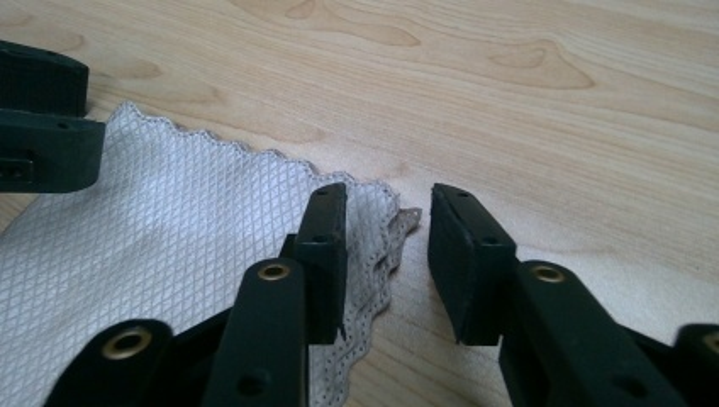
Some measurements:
From the camera, how far is the spot at pixel (33, 211)? Answer in a sentence. -> In camera coordinates, the spot at pixel (33, 211) has a depth of 4.9 inches.
From the camera, how far is the spot at pixel (428, 178)? Answer in a sentence. -> In camera coordinates, the spot at pixel (428, 178) has a depth of 4.8 inches.
From the camera, how far is the spot at pixel (51, 284)? Answer in a sentence. -> In camera coordinates, the spot at pixel (51, 284) has a depth of 4.4 inches.
From the camera, how far is the spot at pixel (175, 33)? Answer in a sentence. -> In camera coordinates, the spot at pixel (175, 33) has a depth of 6.7 inches.
From the camera, how far is the spot at pixel (285, 260)? Answer in a sentence. -> In camera coordinates, the spot at pixel (285, 260) has a depth of 2.9 inches.
From the camera, how far is the spot at pixel (339, 27)? Answer in a sentence. -> In camera coordinates, the spot at pixel (339, 27) has a depth of 6.3 inches.
Depth to the spot at pixel (473, 224), please. Answer in a sentence. -> The picture puts the spot at pixel (473, 224) at a depth of 3.0 inches.
distance the spot at pixel (473, 224) and the spot at pixel (175, 33)
Answer in a sentence. -> The Euclidean distance from the spot at pixel (473, 224) to the spot at pixel (175, 33) measures 6.6 inches.
